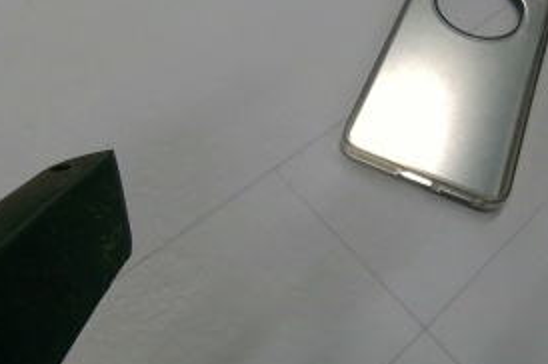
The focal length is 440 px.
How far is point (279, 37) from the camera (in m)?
0.231
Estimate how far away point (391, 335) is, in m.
0.169
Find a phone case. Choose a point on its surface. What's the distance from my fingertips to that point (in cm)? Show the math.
Where the fingertips would meet: at (335, 183), depth ≈ 10.8 cm
Phone case: at (451, 83), depth ≈ 22.6 cm
Ahead = object depth - fingertip depth = 22.6 - 10.8 = 11.8 cm
Right of the fingertips ≈ 6.6 cm
Down from the fingertips ≈ -5.8 cm
Total distance = √(ahead² + right² + down²) = √(11.8² + 6.6² + (-5.8)²) = 14.7 cm
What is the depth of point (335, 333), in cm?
16.7
